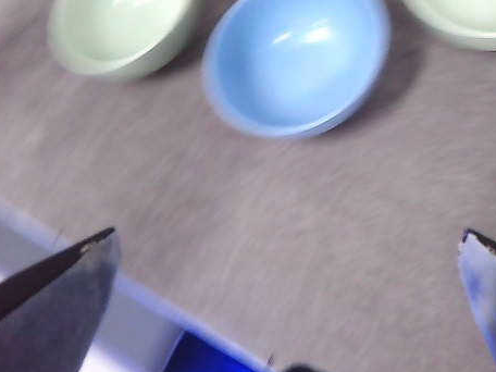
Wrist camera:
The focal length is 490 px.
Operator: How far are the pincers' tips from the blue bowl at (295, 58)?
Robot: Approximately 0.298 m
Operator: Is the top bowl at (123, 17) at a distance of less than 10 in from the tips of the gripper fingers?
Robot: No
